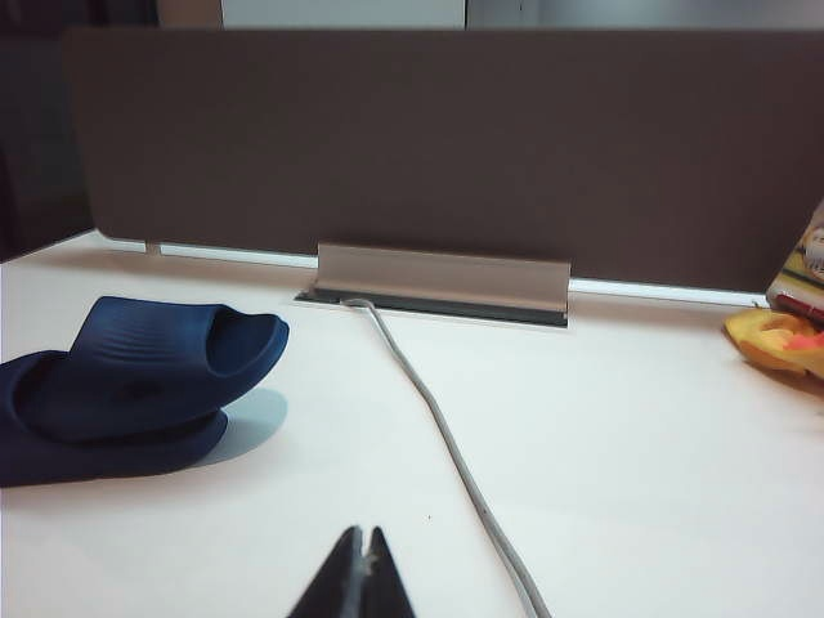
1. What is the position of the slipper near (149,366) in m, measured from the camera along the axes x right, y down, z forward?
(-0.200, 0.044, 0.437)
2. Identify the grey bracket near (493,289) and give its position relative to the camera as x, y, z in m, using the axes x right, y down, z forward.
(0.106, -0.026, 0.832)
